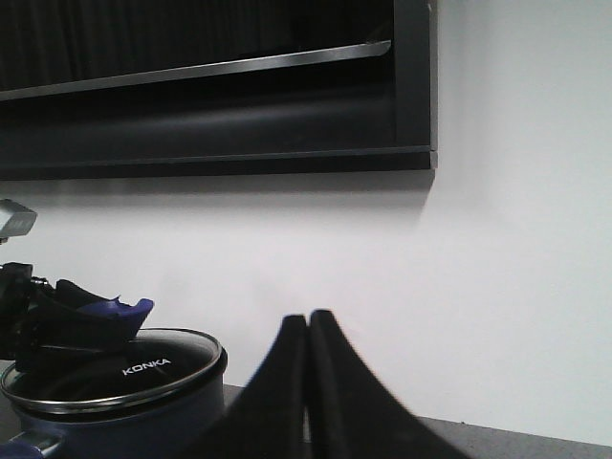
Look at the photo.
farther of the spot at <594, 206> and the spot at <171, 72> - The spot at <171, 72>.
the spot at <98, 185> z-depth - 74 cm.
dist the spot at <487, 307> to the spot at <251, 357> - 33 cm.
